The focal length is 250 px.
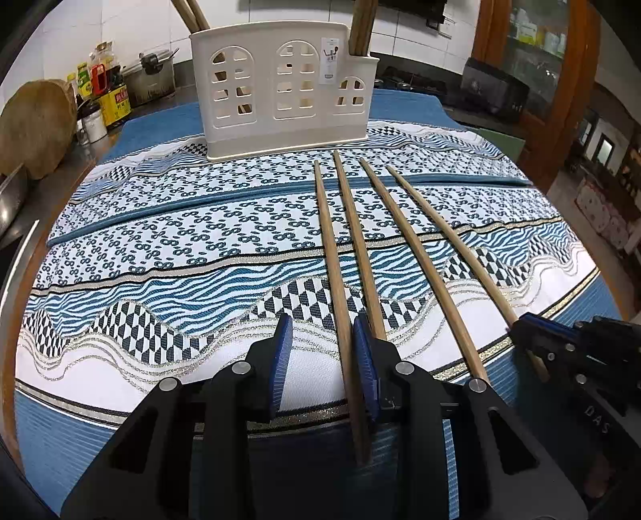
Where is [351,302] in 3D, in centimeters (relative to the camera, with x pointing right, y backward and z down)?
(1.6, -14.1, 2.5)

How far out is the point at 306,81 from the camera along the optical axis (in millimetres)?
195

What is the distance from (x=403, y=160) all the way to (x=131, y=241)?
0.919 ft

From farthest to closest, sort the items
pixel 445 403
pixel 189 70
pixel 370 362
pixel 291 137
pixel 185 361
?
pixel 189 70
pixel 291 137
pixel 185 361
pixel 370 362
pixel 445 403

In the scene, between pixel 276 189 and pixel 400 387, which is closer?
pixel 400 387

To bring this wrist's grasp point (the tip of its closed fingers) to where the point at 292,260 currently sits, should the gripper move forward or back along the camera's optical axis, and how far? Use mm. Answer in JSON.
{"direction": "forward", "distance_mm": 27}

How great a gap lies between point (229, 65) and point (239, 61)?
0.033ft

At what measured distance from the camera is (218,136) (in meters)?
0.214

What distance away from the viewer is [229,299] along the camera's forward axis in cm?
13.4

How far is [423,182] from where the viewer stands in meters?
0.231

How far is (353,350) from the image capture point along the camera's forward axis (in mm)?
119

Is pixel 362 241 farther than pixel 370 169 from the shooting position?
No

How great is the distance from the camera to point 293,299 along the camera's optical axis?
0.140 metres

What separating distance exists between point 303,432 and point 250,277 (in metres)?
0.094

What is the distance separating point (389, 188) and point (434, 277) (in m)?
0.102

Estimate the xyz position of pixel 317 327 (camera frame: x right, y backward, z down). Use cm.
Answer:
(-0.3, -13.1, 3.7)

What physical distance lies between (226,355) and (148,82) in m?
0.914

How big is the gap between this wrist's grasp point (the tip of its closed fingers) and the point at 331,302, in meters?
0.015

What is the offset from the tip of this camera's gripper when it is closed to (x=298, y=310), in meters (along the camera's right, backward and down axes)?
(-0.014, -0.005, -0.006)

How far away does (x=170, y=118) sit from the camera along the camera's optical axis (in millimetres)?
326

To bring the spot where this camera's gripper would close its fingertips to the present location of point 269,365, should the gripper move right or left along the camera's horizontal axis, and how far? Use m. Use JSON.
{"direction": "left", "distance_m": 0.019}

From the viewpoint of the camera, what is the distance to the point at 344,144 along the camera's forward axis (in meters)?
0.267

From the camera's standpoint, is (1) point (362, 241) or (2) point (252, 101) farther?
(2) point (252, 101)

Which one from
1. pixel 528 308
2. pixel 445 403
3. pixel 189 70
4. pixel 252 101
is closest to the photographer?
pixel 445 403

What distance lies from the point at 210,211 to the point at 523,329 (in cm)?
24.8

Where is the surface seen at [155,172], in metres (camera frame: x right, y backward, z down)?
(-0.189, -0.219, -0.097)

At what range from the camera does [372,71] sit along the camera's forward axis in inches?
8.21
